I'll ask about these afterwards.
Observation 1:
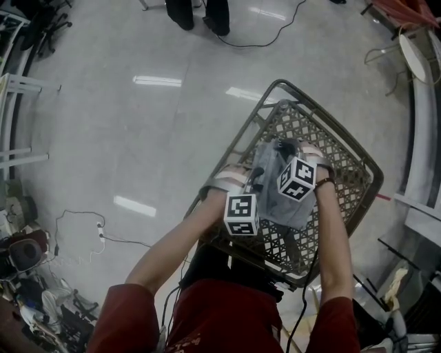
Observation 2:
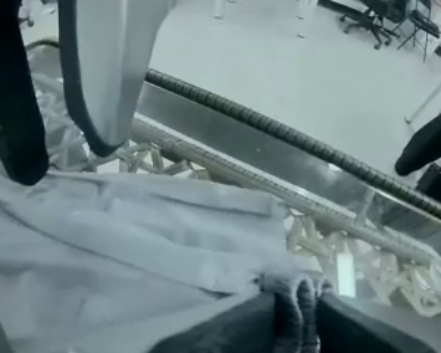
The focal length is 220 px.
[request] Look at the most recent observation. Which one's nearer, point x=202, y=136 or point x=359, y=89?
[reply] point x=202, y=136
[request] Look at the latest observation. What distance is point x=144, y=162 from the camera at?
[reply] 19 centimeters
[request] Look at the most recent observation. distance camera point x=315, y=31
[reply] 181 centimeters
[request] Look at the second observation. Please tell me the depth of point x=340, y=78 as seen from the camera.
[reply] 143 centimeters
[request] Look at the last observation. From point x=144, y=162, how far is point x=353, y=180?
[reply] 18 centimeters
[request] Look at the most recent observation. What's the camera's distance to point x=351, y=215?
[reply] 15 centimeters
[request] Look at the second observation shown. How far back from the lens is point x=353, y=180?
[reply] 16 centimeters
